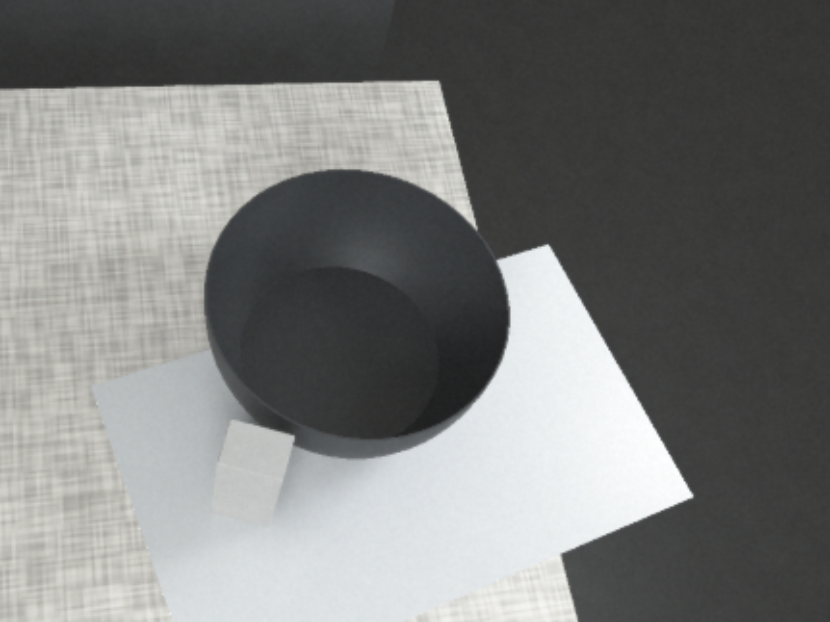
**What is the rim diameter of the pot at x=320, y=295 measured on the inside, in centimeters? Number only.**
23.7

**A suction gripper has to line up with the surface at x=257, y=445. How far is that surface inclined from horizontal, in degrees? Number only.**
0

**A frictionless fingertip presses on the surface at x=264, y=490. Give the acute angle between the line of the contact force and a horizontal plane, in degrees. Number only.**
0

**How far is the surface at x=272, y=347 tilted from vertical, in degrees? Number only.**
90

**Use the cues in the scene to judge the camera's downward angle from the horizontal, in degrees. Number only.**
59

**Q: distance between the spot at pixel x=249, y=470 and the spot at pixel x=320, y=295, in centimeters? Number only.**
24.2

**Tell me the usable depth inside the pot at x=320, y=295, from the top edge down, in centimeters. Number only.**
10.3

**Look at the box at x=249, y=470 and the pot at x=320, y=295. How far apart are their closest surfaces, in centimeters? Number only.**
1.2

